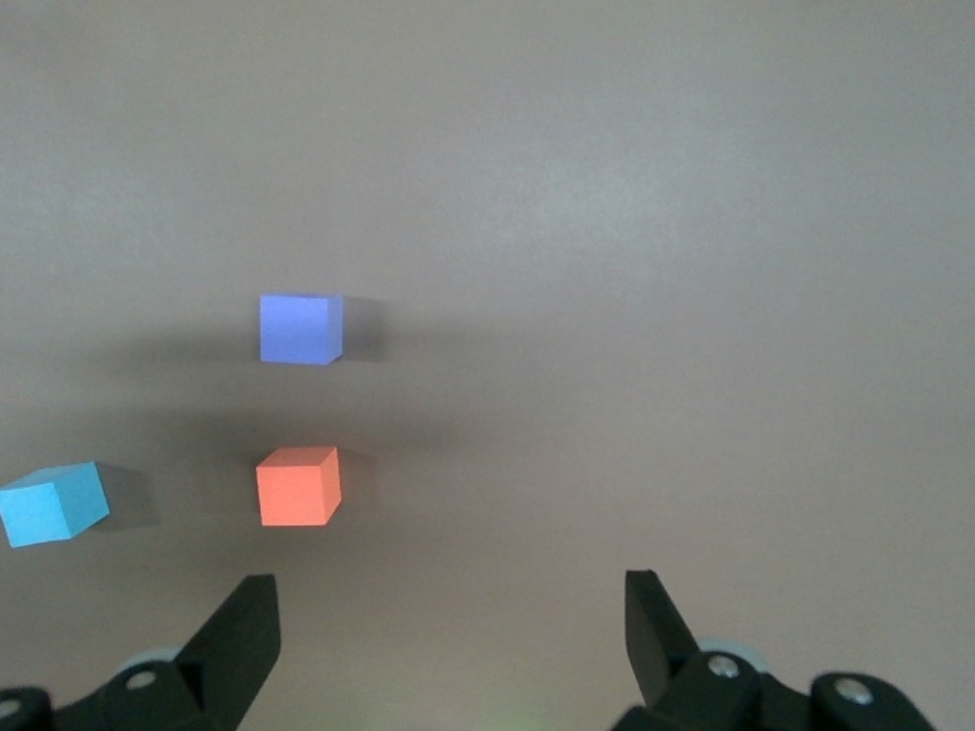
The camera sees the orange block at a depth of 55.8 cm.
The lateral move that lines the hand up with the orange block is 16.8 cm to the left.
